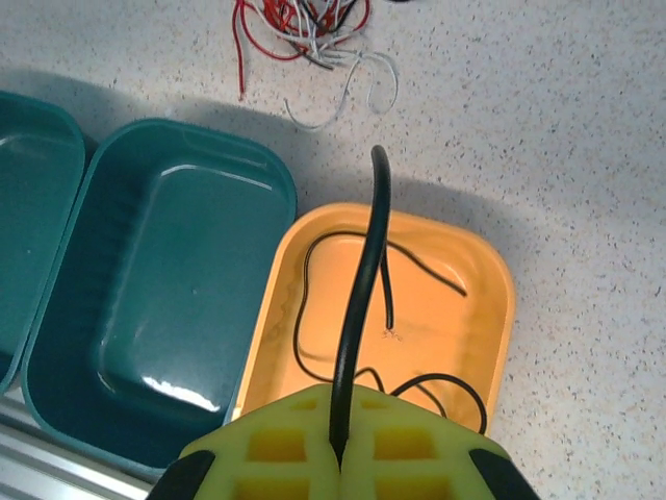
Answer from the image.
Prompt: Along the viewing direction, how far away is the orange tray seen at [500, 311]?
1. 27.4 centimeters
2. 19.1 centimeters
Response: 1. 27.4 centimeters

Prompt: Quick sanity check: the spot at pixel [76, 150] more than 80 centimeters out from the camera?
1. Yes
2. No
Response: 2. No

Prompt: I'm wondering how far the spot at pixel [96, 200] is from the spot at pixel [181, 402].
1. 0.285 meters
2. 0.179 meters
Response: 2. 0.179 meters

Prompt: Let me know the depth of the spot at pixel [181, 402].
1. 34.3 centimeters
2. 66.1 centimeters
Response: 1. 34.3 centimeters

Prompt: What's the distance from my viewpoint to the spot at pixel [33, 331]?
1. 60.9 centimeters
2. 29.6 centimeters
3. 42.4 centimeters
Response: 2. 29.6 centimeters

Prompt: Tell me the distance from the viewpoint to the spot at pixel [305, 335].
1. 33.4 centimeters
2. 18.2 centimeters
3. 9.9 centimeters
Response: 1. 33.4 centimeters

